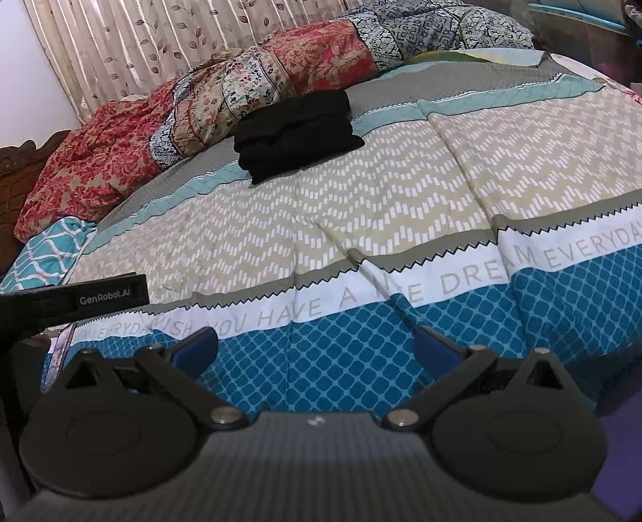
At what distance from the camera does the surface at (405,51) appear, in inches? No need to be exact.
24

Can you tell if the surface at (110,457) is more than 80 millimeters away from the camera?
No

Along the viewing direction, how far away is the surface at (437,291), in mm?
214

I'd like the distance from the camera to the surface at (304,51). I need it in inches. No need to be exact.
24

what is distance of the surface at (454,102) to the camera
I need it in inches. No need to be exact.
17

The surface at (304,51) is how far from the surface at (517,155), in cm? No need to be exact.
58

